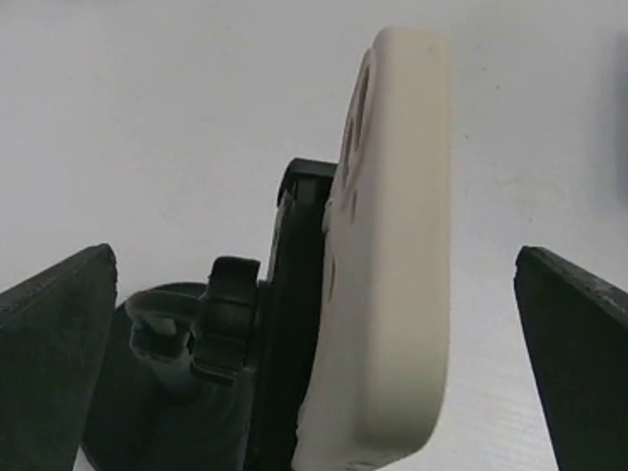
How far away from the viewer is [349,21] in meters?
0.46

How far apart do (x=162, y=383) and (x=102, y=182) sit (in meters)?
0.13

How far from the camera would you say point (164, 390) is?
338 millimetres

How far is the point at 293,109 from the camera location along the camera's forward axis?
0.42m

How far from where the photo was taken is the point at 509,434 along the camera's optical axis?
37.2 centimetres

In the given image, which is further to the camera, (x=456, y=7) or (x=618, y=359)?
(x=456, y=7)

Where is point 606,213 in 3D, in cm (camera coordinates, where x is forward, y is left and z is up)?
(42.9, -19.0, 1.5)

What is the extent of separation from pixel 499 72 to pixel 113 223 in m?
0.28

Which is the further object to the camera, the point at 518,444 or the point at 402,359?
the point at 518,444

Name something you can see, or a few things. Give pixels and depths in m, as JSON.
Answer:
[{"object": "black phone stand", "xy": [155, 431], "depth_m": 0.333}, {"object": "cream-cased phone", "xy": [388, 278], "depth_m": 0.101}]

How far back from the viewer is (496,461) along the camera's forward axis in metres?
0.37

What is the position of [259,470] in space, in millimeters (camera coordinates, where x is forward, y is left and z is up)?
(160, 13, -54)

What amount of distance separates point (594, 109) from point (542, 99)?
39 millimetres

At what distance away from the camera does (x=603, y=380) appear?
4.16 inches

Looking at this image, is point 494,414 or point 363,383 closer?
point 363,383

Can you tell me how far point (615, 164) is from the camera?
0.44m

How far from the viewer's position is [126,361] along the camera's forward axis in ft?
1.14

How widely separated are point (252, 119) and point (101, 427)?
198 mm
